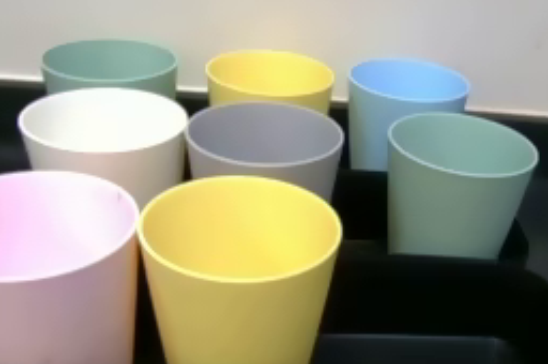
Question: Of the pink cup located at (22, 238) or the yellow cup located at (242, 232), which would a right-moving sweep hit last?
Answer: The yellow cup

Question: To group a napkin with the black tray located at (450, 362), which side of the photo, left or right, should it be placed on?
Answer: Right

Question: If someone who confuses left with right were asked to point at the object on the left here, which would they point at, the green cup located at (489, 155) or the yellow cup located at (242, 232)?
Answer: The green cup

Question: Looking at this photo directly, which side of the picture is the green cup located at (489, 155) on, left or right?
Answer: Right

